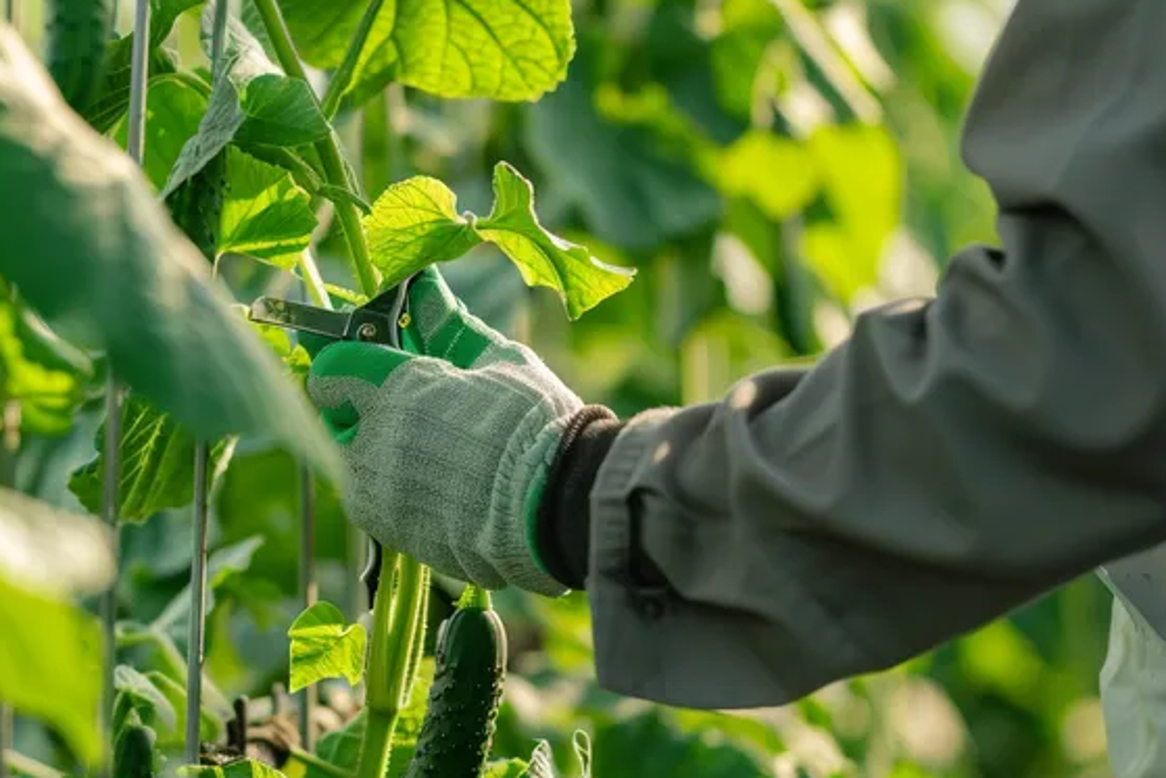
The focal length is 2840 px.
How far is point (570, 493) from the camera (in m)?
1.16
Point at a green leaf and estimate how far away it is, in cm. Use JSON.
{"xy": [117, 263], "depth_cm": 81.3}
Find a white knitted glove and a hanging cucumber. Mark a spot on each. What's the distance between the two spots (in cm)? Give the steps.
White knitted glove: pixel (447, 441), depth ≈ 116.8 cm
Hanging cucumber: pixel (449, 739), depth ≈ 114.6 cm
Gap in the image plane ≈ 12.0 cm
Depth gap = 116.8 − 114.6 = 2.2 cm
Total distance = √(gap in the image plane² + depth gap²) = √(12.0² + 2.2²) = 12.2 cm
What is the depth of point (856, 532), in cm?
106.7
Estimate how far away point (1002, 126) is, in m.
1.08
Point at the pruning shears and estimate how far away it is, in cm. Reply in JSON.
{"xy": [347, 330], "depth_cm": 117.6}
